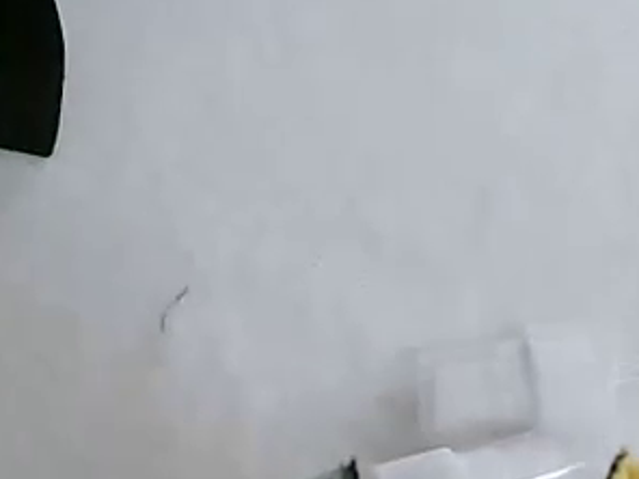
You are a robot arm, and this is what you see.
Question: Depth estimate for the point at (309, 108), please. Tell me briefly.
Answer: 11.1 in, roughly.

Question: Please compare the point at (180, 3) and the point at (175, 236) and say which is nearer to the camera. Tell me briefly.
Answer: The point at (175, 236) sits closer.

Question: Please determine how far apart the point at (175, 236) and the point at (309, 108) are. Tell me briefly.
Answer: I get 2.1 in.

Question: What is the direct line distance between the point at (357, 445) and the point at (247, 145)? Tell me briefly.
Answer: They're about 3.8 in apart.

